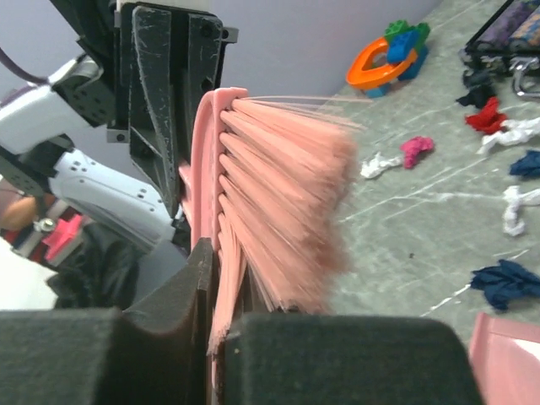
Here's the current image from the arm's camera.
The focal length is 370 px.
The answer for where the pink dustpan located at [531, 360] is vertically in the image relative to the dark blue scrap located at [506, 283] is down.
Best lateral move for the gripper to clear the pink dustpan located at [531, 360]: left.
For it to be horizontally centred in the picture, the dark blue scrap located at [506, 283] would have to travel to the left.
